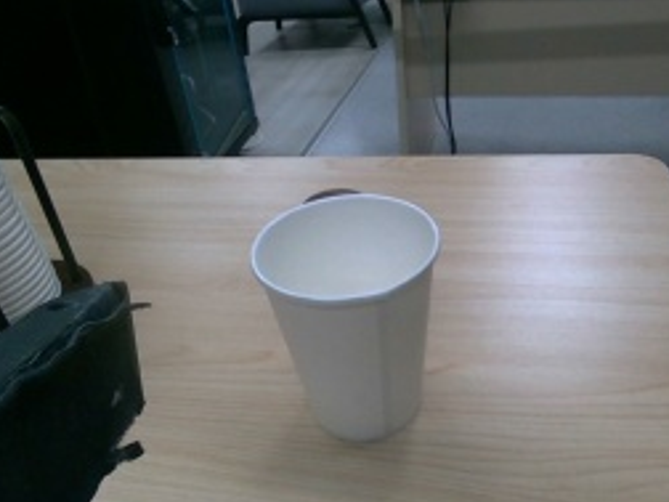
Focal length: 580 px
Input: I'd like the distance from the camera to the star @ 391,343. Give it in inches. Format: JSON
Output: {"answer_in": null}
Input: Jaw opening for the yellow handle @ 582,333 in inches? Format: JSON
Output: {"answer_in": null}
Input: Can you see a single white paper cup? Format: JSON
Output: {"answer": true}
